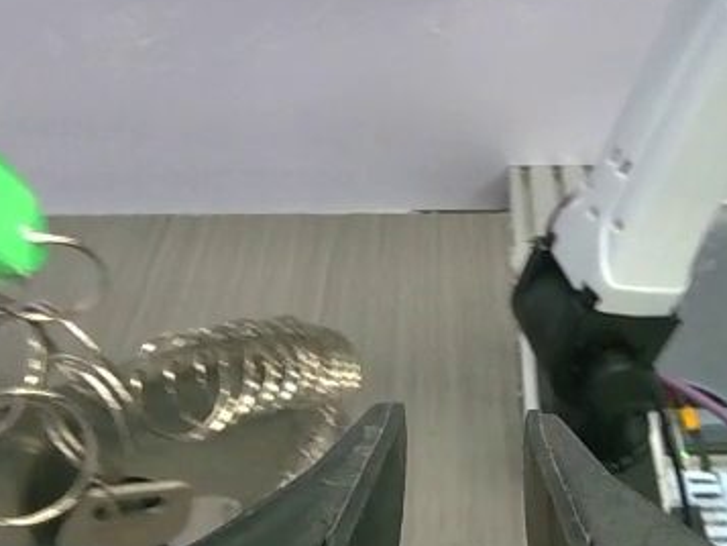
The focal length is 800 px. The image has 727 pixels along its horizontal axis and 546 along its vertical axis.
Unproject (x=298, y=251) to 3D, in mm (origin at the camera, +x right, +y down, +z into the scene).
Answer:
(-52, -17, 683)

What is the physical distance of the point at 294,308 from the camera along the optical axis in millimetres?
630

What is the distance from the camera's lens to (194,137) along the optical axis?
75.5 centimetres

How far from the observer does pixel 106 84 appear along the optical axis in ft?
2.391

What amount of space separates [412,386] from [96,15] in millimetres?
399

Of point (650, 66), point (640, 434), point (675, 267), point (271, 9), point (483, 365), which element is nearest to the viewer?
point (650, 66)

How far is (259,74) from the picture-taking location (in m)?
0.709

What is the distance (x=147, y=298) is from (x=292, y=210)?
170 millimetres

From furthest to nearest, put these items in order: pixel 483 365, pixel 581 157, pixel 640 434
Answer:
1. pixel 581 157
2. pixel 483 365
3. pixel 640 434

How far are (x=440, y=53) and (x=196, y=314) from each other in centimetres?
29.4

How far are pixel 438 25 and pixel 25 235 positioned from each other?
59.0 centimetres

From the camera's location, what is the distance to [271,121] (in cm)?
73.7

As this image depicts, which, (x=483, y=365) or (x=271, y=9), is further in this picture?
(x=271, y=9)

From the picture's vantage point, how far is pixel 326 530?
0.281 ft

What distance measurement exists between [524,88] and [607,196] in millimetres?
352

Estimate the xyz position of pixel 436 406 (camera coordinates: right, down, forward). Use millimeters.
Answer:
(51, 92, 542)

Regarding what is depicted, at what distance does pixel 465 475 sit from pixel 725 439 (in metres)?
0.174

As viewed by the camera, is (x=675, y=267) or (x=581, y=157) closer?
(x=675, y=267)

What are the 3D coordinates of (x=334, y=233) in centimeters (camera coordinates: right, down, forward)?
(-2.3, -3.3, 69.7)

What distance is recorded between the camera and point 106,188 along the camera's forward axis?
30.92 inches

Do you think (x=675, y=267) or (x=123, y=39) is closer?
(x=675, y=267)

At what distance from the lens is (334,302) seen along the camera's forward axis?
632 millimetres

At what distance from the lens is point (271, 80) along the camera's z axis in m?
0.712
